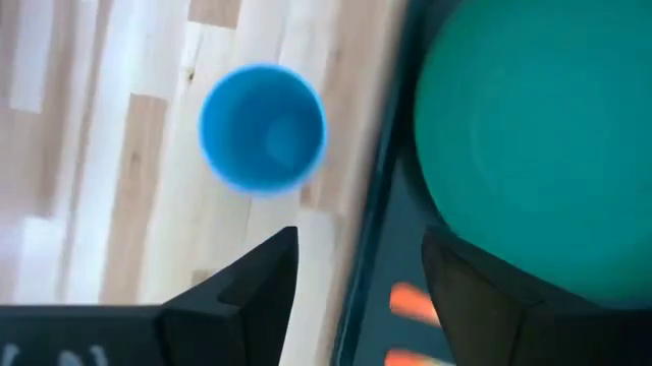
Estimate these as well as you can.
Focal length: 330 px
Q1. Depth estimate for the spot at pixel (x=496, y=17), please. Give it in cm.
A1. It's roughly 26.7 centimeters from the lens.

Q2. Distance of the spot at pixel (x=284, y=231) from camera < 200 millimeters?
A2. yes

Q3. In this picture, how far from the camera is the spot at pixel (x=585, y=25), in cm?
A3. Depth: 27.3 centimeters.

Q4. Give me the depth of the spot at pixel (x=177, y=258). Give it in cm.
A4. I'd estimate 31.8 centimeters.

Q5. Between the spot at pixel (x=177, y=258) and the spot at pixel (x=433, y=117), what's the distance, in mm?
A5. I'd say 273 millimeters.

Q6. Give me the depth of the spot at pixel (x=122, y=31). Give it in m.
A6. Somewhere near 0.310 meters.

